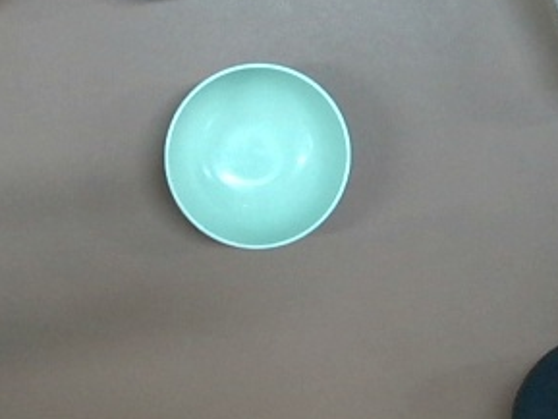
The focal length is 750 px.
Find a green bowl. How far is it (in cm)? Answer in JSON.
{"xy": [257, 141], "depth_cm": 59.0}
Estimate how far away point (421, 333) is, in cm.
62.8
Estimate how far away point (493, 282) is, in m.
0.62
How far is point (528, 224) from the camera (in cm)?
60.7
